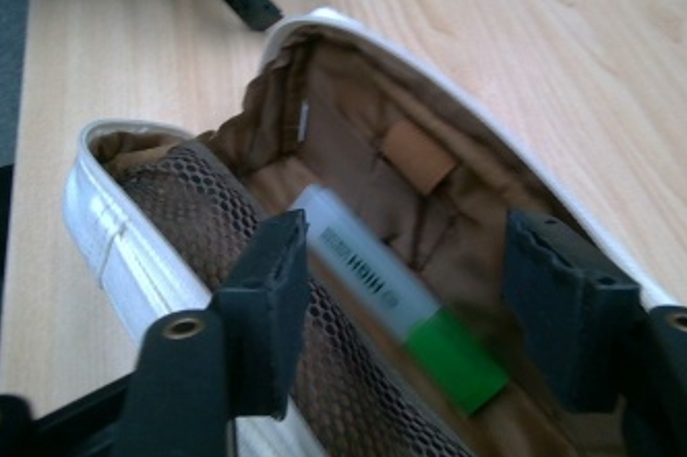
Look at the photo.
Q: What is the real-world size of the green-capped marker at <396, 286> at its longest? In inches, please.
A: about 4.8 inches
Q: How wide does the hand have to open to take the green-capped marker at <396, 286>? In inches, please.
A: about 0.9 inches
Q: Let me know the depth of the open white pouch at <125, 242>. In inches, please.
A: about 5.1 inches
